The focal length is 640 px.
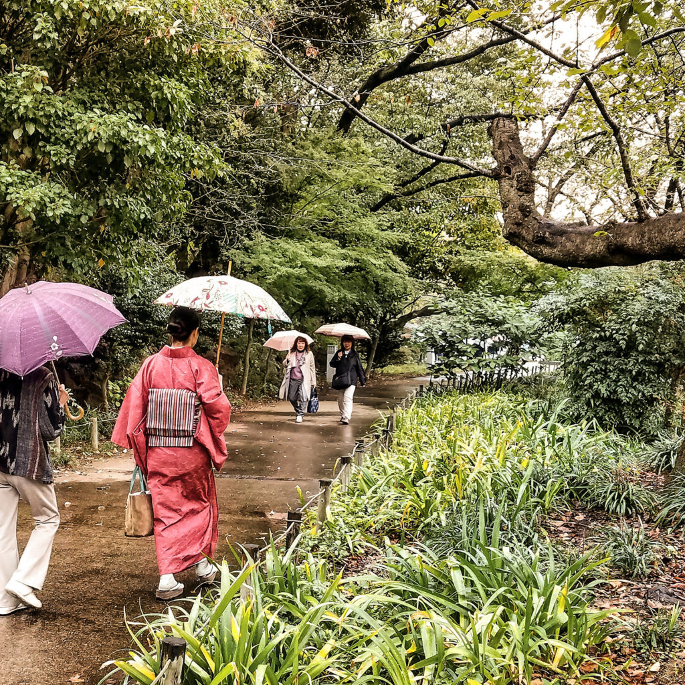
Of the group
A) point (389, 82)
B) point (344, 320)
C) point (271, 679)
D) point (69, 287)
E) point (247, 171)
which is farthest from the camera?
point (344, 320)

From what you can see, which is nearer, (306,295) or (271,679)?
(271,679)

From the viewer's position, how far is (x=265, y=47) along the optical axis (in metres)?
5.83

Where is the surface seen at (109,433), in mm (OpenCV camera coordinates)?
(-3527, 1381, 9711)

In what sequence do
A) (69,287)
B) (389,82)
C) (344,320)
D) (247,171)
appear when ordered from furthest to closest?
(344,320)
(389,82)
(247,171)
(69,287)

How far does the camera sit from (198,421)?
14.7 ft

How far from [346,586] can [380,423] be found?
5.89m

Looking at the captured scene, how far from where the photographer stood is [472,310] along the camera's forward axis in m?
12.8

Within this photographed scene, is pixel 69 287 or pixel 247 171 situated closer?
pixel 69 287

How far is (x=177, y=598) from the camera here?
4.39 metres

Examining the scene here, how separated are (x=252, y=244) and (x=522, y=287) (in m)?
7.12

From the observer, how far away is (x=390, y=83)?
16.0m

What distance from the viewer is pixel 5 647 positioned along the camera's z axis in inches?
143

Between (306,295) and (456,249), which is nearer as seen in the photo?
(306,295)

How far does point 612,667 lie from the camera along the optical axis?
10.8 ft

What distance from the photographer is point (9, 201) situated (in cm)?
703

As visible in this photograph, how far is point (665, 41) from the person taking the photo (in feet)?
28.9

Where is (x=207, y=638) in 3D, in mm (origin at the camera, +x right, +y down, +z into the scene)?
(-612, 1337, 2900)

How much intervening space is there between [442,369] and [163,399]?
8965mm

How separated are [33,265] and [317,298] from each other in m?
6.68

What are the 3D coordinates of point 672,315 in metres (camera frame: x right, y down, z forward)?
(4.87, -0.40, 9.48)

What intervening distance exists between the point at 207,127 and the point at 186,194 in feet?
10.5

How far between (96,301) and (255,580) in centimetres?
214
